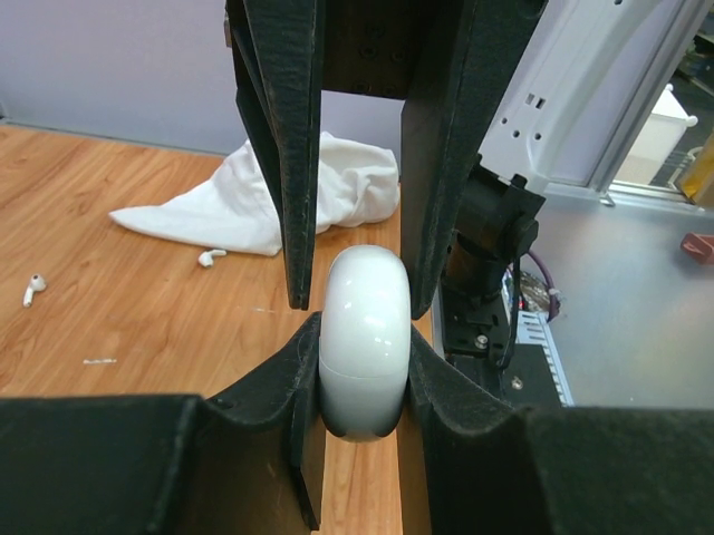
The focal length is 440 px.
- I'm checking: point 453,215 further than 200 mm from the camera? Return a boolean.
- False
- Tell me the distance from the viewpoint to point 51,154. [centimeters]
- 60.5 cm
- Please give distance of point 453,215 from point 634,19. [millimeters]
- 343 mm
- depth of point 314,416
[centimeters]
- 10.0 cm
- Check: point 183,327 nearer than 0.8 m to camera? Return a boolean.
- True
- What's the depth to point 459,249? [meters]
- 0.450 m
